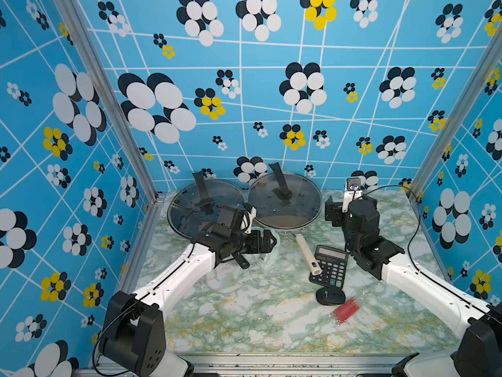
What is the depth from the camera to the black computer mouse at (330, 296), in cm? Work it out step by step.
Physical span ~ 10.4 cm
Edges: (315, 296), (345, 296)
Span in the image = 345 - 315 = 30 px
Focal length ~ 270 px
Depth = focal length * physical span / span in the image = 270 * 10.4 / 30 = 93.6 cm
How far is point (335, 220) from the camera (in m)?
0.743
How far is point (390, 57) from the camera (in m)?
0.833
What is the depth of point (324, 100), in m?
0.942
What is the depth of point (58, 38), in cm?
70.6
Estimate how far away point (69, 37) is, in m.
0.740
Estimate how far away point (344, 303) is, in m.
0.896
